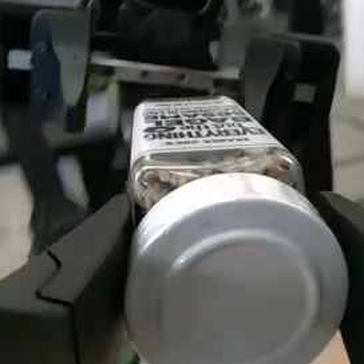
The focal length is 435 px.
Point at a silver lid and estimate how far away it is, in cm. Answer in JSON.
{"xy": [236, 280], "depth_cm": 8.0}
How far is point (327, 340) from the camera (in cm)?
8.5
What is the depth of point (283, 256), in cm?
7.9
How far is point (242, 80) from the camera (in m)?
0.215
